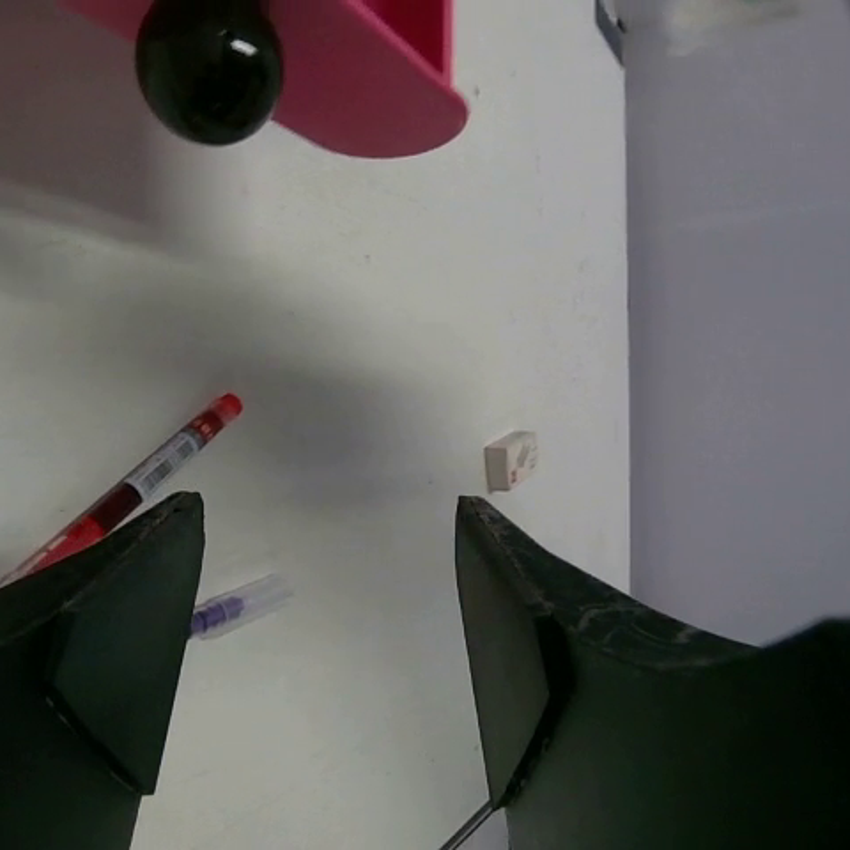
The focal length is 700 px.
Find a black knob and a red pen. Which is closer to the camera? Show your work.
Black knob: at (209, 54), depth ≈ 13.6 cm
Red pen: at (162, 464), depth ≈ 24.4 cm
Compare the depths: 13.6 < 24.4
Answer: black knob
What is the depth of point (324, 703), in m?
0.326
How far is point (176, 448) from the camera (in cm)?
24.9
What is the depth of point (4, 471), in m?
0.202
